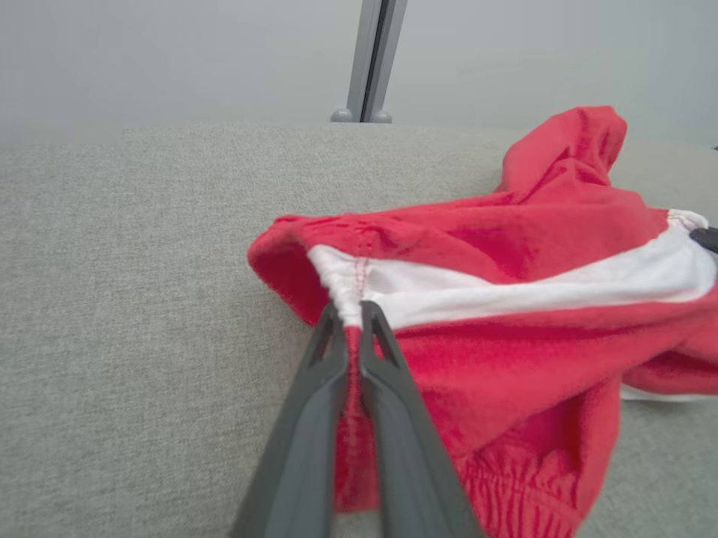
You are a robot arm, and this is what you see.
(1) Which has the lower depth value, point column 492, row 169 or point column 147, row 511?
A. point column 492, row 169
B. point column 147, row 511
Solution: B
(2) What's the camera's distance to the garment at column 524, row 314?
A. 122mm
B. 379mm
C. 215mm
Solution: A
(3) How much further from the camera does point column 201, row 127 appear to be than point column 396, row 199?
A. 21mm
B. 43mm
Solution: B
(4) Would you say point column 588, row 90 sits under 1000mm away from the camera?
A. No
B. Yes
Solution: B
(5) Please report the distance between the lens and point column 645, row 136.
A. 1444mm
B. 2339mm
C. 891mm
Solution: C
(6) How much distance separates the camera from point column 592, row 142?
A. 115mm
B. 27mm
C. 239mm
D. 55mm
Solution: C
